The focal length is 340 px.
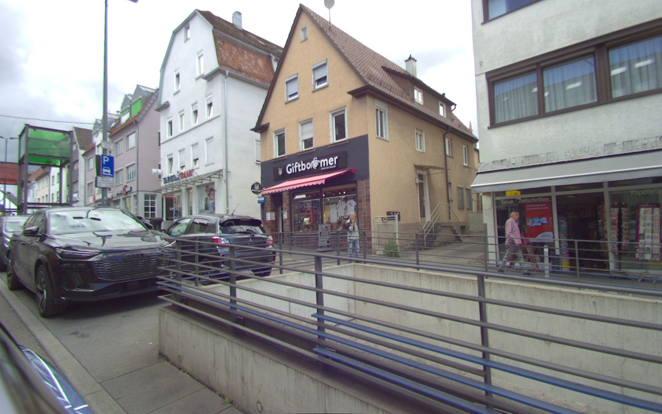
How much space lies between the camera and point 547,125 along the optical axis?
395 inches

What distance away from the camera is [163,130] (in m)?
27.8

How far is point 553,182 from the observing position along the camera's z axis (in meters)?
8.33

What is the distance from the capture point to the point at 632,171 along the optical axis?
7398 mm

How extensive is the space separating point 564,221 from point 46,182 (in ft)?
245

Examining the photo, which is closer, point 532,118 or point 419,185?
point 532,118

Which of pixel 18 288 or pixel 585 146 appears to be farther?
pixel 585 146

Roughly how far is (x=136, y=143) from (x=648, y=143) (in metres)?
34.9

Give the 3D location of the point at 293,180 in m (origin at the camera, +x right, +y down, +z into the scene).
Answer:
(-1.58, -1.19, 16.97)

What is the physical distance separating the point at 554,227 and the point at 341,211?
26.0 ft

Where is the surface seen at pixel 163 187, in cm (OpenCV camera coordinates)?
(-1266, -139, 2684)

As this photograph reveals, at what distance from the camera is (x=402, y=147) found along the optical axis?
16301 millimetres

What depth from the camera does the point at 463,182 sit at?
858 inches

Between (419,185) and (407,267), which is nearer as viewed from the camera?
(407,267)

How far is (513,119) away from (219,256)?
9.71 meters

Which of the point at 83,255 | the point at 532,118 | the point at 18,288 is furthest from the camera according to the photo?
the point at 532,118

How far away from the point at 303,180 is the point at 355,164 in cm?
288

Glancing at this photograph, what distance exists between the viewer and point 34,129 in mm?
16050

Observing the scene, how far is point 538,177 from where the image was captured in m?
8.68

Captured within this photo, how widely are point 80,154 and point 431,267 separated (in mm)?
50599

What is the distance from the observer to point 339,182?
1517 centimetres

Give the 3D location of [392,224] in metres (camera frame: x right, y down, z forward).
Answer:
(2.94, 0.77, 15.14)

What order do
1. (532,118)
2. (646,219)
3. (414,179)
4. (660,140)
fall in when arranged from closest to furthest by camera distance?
(660,140)
(646,219)
(532,118)
(414,179)
